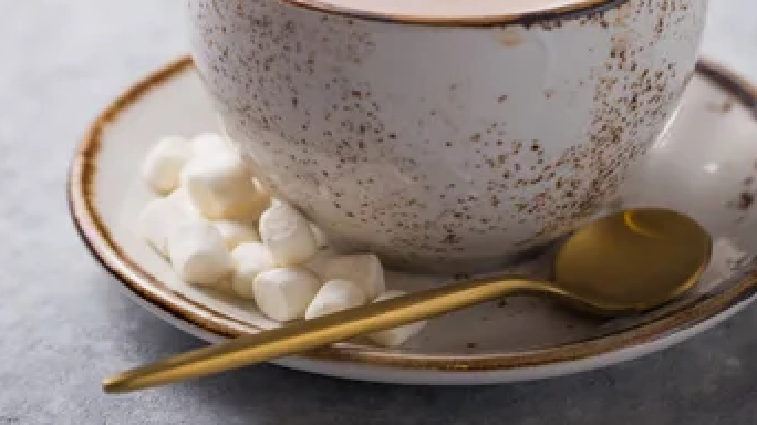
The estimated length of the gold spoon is 128 millimeters.
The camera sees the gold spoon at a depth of 538 millimeters.
